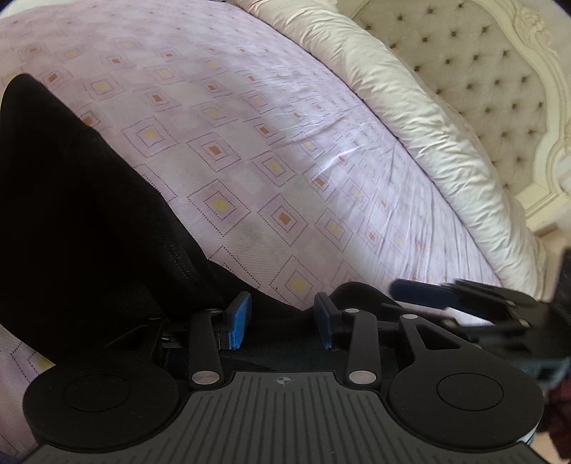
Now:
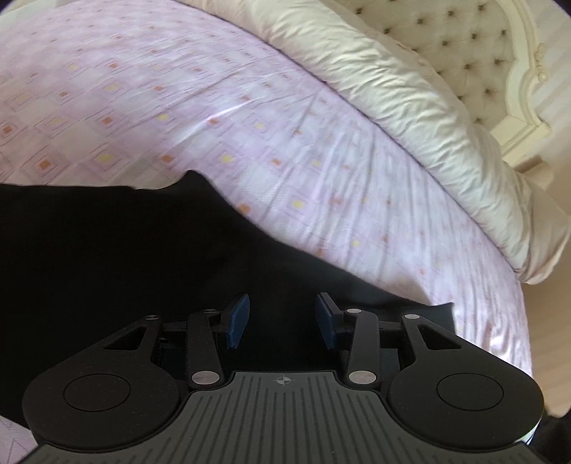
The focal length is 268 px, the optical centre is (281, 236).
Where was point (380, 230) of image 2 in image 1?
[442, 271]
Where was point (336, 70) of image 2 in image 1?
[410, 130]
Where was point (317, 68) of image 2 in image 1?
[394, 125]
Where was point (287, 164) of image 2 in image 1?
[389, 207]
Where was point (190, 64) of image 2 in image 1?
[312, 99]
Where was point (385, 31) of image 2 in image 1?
[437, 91]
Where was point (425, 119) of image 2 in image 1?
[473, 184]
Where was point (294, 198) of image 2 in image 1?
[397, 235]
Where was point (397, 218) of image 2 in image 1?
[450, 264]
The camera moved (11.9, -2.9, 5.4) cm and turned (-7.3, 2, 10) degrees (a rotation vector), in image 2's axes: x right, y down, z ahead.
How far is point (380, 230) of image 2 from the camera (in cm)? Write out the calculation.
Match in image 1: (442, 271)
Lens distortion: too large to triangulate
Depth by eye ≈ 32.3 cm
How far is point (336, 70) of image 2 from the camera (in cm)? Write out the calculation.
Match in image 1: (410, 130)
Lens distortion: too large to triangulate
Depth by eye ≈ 44.7 cm
